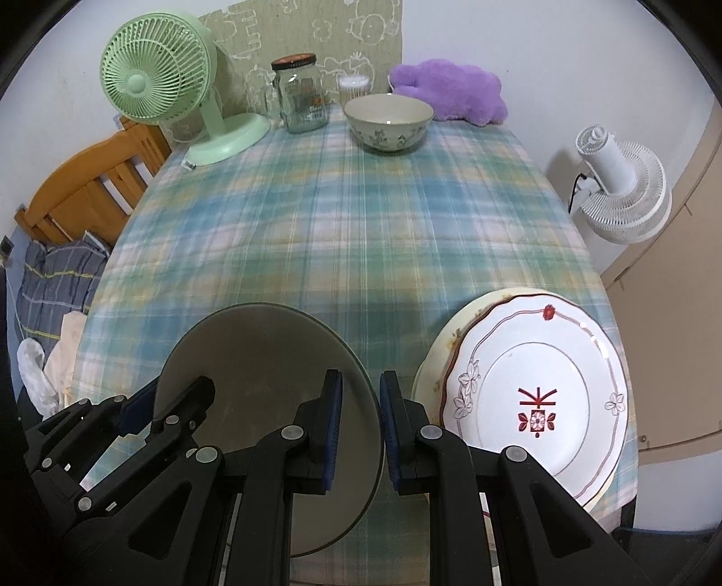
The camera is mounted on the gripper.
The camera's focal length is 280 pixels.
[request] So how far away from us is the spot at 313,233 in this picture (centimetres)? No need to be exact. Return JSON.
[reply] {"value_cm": 29}
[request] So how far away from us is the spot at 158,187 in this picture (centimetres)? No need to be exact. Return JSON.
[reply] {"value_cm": 38}
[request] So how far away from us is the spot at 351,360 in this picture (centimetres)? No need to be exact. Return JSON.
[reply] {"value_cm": 12}
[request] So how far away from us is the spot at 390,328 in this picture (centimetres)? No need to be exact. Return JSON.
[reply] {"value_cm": 24}
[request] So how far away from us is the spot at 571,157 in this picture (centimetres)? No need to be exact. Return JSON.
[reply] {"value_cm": 51}
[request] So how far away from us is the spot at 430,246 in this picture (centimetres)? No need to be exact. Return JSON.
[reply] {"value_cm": 28}
